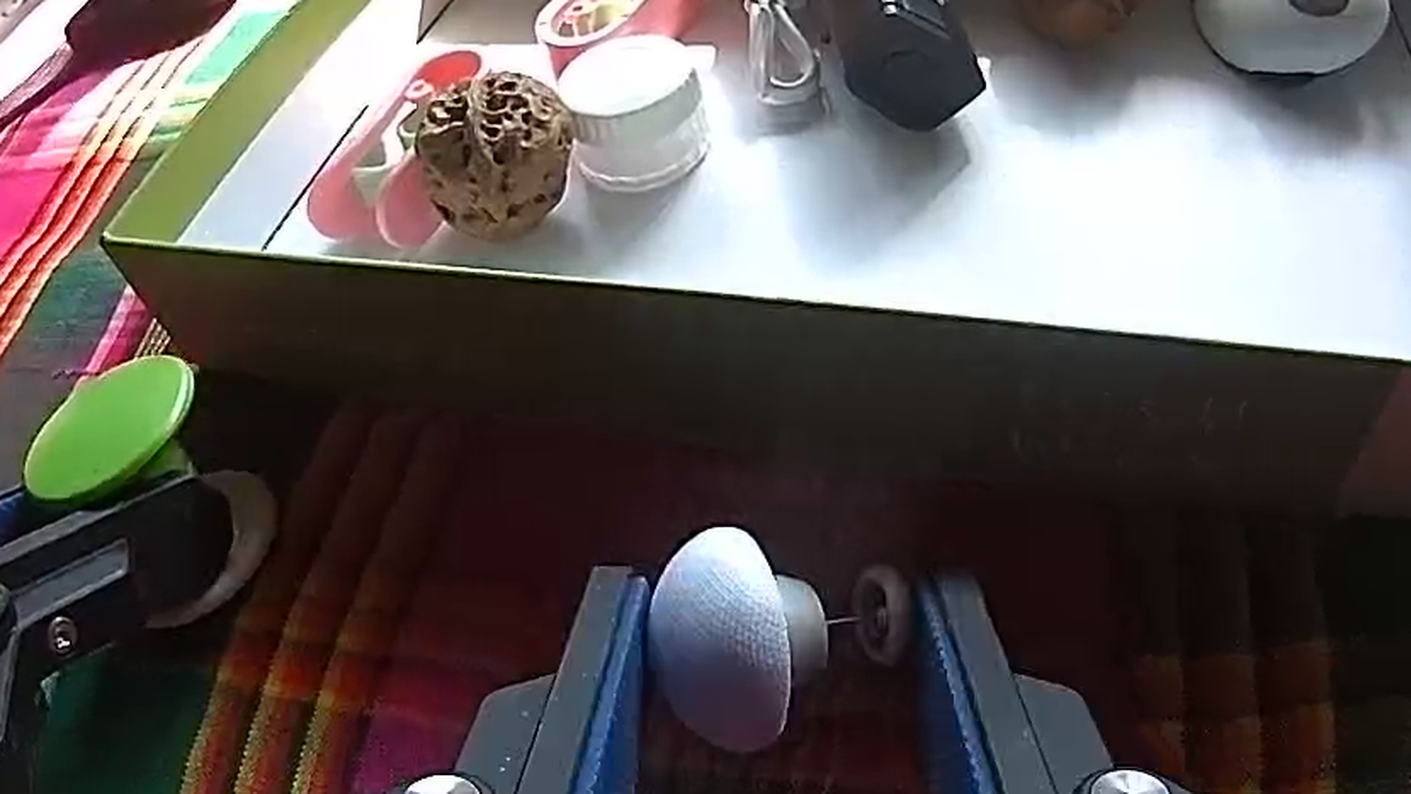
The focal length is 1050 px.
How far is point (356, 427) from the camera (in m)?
0.17
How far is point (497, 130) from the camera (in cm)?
17.3
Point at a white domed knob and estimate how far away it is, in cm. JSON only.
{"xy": [735, 636], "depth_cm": 10.8}
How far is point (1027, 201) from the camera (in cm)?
18.0
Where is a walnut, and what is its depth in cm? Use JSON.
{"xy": [498, 136], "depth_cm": 17.2}
